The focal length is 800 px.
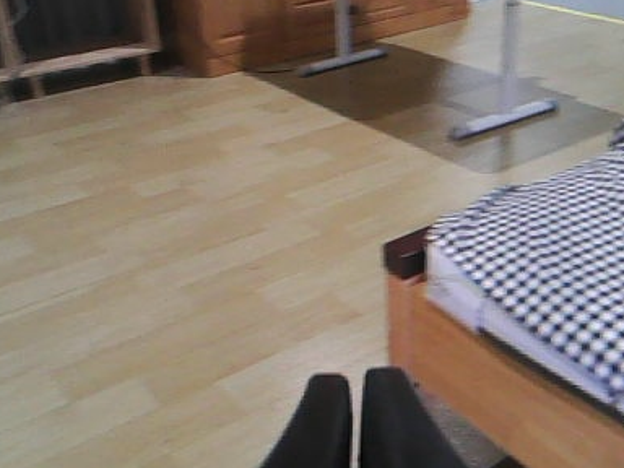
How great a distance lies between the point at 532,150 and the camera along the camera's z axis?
102.81 inches

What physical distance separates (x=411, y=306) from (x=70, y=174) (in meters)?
1.760

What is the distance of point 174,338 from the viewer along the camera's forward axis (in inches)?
69.86

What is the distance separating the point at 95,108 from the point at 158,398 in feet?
6.208

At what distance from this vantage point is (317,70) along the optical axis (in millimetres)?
3469

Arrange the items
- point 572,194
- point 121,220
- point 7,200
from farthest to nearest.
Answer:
point 7,200 → point 121,220 → point 572,194

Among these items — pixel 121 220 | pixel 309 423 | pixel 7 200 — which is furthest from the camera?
pixel 7 200

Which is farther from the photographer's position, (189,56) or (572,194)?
(189,56)

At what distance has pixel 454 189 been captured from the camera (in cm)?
236.6

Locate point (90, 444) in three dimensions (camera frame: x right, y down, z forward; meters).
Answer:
(-0.402, 0.383, 1.496)

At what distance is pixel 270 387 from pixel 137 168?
1.259 metres

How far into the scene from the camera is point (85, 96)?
3348 millimetres

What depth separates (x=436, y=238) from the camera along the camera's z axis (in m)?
1.096

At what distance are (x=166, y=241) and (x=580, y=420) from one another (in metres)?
1.449

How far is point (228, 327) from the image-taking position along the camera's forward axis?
1.800m

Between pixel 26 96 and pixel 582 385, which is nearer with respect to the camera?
pixel 582 385

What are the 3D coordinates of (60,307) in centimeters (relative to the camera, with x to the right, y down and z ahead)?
(-58.3, 17.3, 191.5)

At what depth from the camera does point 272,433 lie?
1487mm

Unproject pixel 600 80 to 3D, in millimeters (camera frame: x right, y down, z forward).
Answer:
(1174, -625, 3209)

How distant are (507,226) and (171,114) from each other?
2.205m

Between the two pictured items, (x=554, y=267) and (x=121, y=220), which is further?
(x=121, y=220)

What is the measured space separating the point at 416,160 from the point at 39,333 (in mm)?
1294

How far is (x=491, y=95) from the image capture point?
10.217 feet
